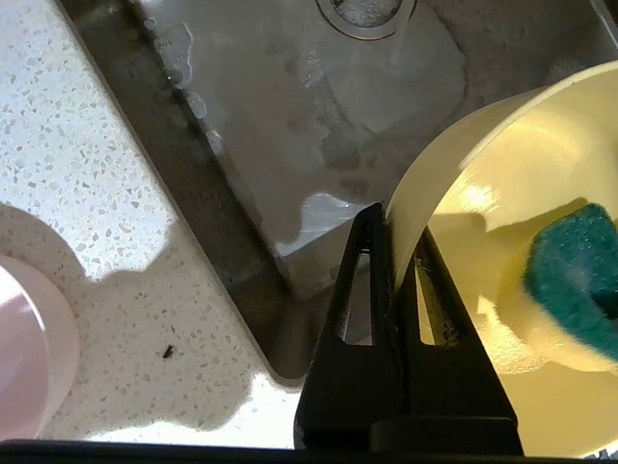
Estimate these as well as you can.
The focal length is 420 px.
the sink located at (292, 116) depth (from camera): 471mm
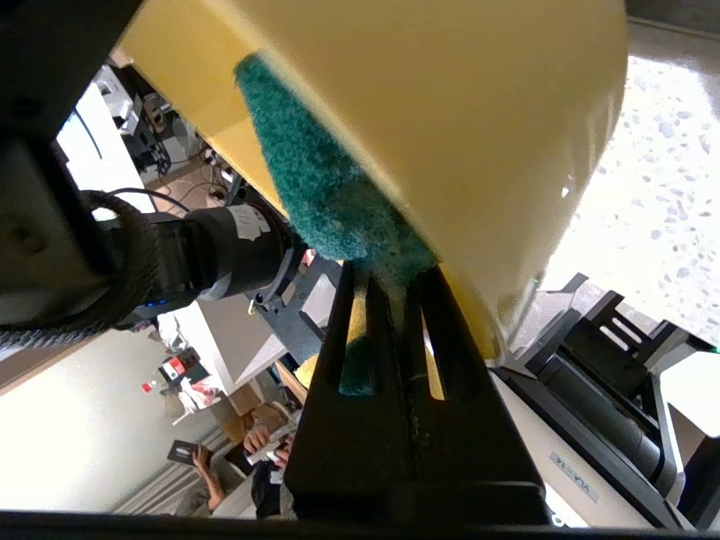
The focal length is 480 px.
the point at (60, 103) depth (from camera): 115mm
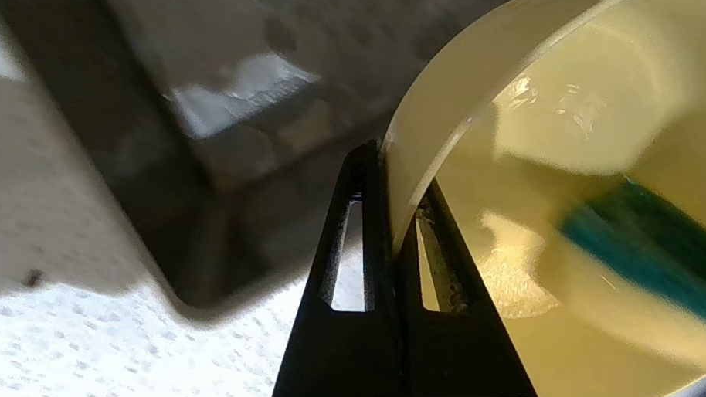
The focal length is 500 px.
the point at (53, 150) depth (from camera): 198mm
